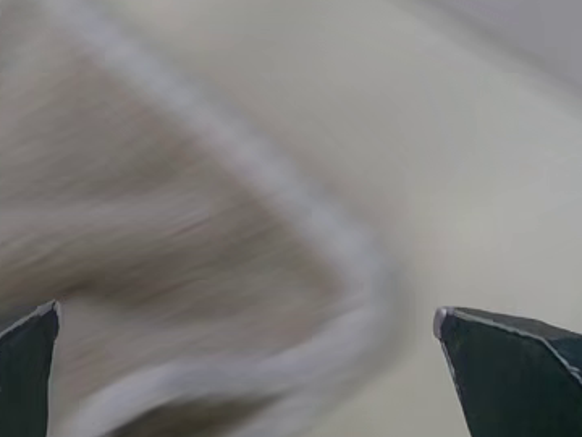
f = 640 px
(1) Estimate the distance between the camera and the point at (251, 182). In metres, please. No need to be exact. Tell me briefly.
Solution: Estimated at 0.19 m.
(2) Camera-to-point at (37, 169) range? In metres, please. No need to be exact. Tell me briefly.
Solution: That's 0.18 m.
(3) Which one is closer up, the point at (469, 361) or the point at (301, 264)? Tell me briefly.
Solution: The point at (469, 361) is closer.
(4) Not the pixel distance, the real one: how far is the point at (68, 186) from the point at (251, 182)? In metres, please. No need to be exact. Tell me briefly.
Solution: Around 0.05 m, point to point.
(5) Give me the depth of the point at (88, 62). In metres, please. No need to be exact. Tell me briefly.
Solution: About 0.20 m from the camera.
